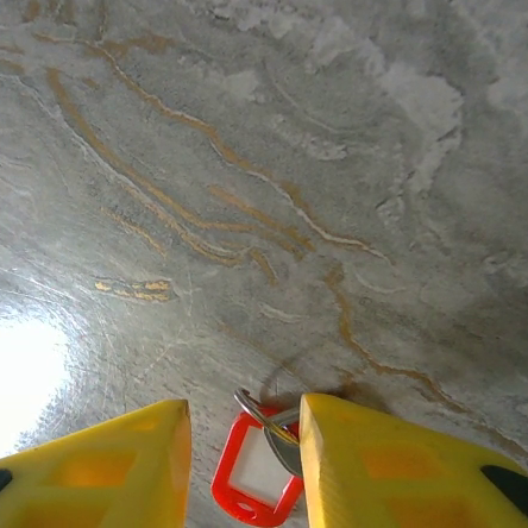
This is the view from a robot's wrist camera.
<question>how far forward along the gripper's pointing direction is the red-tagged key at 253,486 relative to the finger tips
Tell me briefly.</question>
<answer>0.5 in from the fingertips.</answer>
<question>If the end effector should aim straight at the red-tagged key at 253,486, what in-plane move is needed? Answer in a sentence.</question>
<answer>The move is 0.1 in right and 1.5 in down.</answer>
